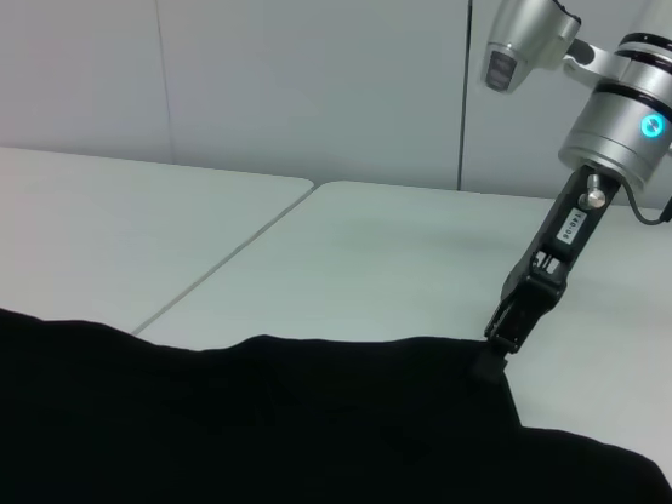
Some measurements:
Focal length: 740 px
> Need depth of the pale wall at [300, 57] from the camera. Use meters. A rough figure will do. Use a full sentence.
The camera is separated from the pale wall at [300, 57] by 0.84 m.
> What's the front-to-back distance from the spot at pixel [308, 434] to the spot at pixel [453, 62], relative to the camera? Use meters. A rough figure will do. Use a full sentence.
Compared with the spot at pixel [308, 434], the spot at pixel [453, 62] is farther from the lens by 0.37 m.
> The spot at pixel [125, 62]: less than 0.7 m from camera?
No
